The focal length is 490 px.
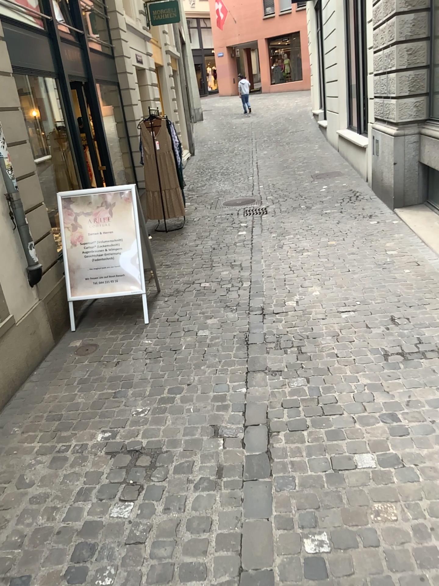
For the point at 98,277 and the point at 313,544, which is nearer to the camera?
the point at 313,544

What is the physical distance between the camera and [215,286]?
4.67 m

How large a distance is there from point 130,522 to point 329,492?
2.75 feet

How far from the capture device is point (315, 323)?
3648 mm

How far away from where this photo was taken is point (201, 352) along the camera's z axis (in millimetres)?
3428

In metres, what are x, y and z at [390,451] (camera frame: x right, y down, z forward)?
(0.79, 0.75, 2.23)

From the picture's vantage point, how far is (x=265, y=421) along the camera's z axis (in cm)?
258

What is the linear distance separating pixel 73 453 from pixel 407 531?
1608 millimetres

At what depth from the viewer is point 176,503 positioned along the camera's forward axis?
82.7 inches

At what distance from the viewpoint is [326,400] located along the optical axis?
2.68 metres

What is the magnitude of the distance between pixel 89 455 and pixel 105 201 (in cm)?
226

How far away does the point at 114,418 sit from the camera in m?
2.77

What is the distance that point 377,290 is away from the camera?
13.4 feet

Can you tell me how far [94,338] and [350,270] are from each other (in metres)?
2.43

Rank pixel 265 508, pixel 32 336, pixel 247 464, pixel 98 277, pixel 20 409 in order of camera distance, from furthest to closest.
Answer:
pixel 98 277 → pixel 32 336 → pixel 20 409 → pixel 247 464 → pixel 265 508

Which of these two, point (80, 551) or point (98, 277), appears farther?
point (98, 277)

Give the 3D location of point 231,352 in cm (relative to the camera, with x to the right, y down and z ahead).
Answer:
(9, 46, 338)

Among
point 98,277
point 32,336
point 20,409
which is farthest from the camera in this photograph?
point 98,277

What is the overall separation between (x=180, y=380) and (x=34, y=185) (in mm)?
1865

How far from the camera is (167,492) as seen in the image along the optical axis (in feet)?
7.13

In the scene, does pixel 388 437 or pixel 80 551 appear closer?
pixel 80 551

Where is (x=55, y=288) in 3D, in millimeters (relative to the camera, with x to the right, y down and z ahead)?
(-1330, 15, 3967)

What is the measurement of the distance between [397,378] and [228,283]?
2166 millimetres
